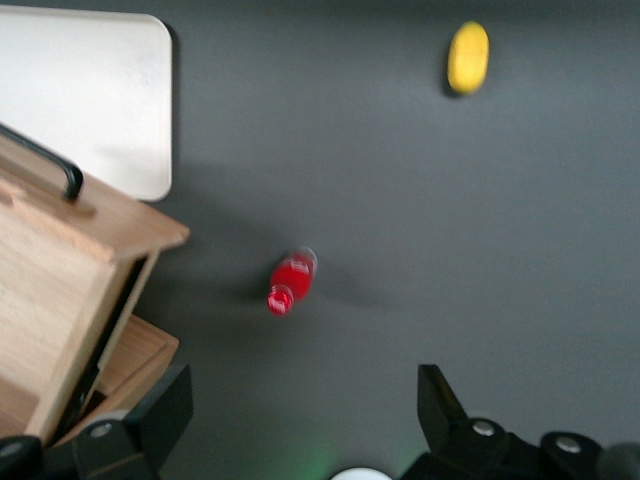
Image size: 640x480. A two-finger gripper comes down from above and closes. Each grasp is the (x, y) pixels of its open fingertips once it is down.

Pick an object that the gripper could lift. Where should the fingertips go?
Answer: [[440, 59], [489, 59]]

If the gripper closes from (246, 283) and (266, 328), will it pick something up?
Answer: No

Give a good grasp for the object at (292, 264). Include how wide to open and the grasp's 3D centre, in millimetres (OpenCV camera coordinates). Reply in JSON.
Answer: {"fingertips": [[274, 267], [302, 316]], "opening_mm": 78, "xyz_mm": [-48, 69, 522]}

